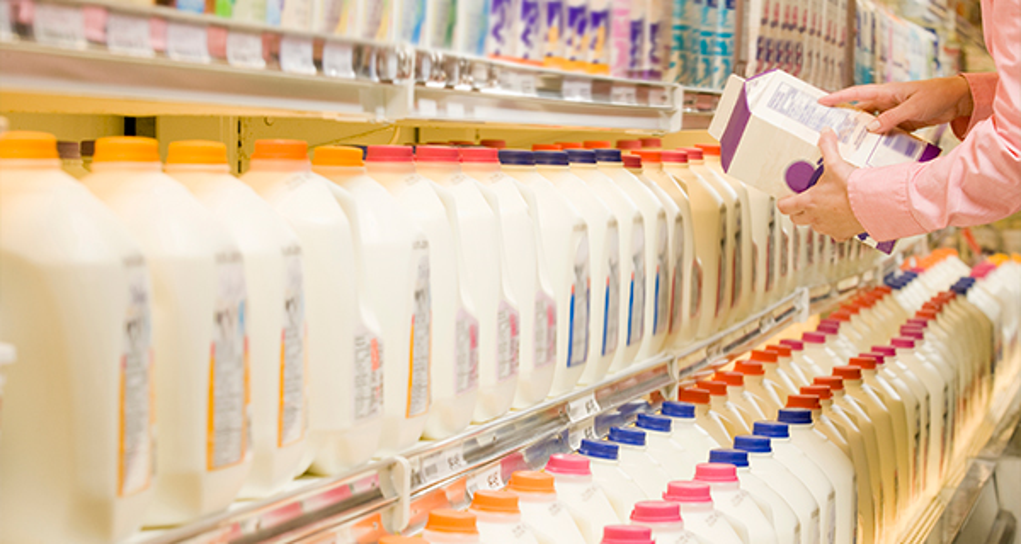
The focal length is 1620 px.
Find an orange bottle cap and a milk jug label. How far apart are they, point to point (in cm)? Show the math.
Orange bottle cap: at (126, 150), depth ≈ 110.5 cm
Milk jug label: at (136, 385), depth ≈ 104.1 cm
Difference across the image ≈ 15.7 cm
Depth difference = 110.5 − 104.1 = 6.4 cm
Straight-line distance = √(difference across the image² + depth difference²) = √(15.7² + 6.4²) = 17.0 cm
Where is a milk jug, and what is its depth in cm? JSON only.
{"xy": [186, 330], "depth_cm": 107.3}
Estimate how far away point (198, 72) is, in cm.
109.7
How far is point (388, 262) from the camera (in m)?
1.248
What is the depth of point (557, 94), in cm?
147.2
